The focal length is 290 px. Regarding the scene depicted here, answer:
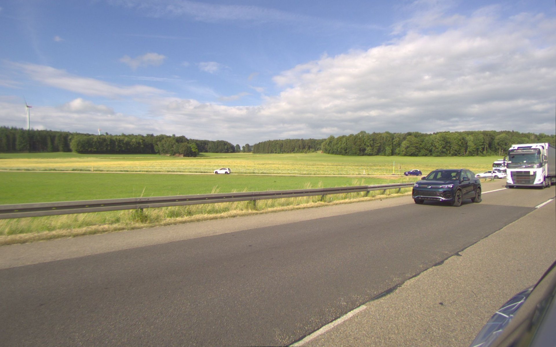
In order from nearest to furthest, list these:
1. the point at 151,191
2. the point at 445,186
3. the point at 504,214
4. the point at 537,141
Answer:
the point at 504,214 < the point at 445,186 < the point at 537,141 < the point at 151,191

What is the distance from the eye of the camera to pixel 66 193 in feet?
107

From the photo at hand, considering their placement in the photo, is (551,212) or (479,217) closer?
(479,217)

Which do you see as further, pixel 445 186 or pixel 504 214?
pixel 445 186

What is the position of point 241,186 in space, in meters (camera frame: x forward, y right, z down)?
(43.84, -5.05, 2.31)

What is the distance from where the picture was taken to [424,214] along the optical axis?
9.99 meters

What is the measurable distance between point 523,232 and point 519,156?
2514 centimetres

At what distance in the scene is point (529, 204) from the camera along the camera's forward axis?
1280 cm

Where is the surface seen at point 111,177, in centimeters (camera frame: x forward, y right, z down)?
(6676, -3772, 157)

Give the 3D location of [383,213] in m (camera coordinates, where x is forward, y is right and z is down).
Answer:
(10.06, 3.83, 1.47)

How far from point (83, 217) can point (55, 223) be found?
3.37ft

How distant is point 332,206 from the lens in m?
12.4

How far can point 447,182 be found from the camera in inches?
488

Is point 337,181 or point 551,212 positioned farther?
point 337,181

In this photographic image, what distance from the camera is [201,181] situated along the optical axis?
2098 inches

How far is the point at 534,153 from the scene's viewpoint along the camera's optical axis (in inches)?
962

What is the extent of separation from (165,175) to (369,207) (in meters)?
70.7

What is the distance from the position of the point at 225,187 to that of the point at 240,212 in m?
31.7

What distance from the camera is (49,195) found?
3072cm

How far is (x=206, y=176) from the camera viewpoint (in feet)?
233

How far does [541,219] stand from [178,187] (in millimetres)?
38798

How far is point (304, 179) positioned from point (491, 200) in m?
47.0

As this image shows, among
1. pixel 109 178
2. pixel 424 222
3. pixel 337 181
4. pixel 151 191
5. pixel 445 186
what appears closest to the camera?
pixel 424 222
